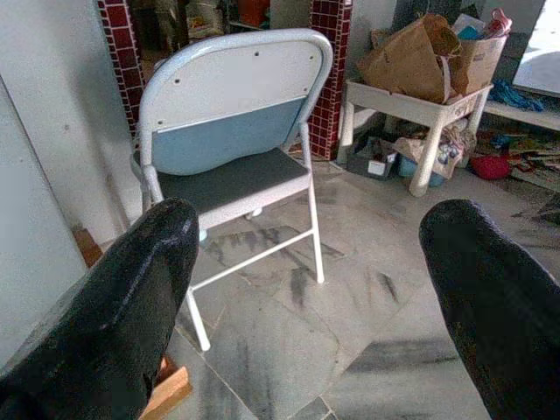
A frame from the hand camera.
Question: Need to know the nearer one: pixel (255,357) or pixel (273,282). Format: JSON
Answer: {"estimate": "pixel (255,357)"}

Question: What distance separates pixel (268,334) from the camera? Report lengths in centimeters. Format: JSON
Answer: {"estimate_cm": 96.2}

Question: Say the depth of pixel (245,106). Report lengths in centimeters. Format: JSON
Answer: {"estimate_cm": 73.7}

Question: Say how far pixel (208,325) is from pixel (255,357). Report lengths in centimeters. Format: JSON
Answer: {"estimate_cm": 16.7}

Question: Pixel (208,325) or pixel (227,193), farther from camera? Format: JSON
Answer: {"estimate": "pixel (208,325)"}

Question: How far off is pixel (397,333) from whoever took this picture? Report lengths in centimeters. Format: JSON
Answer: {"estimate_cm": 96.2}

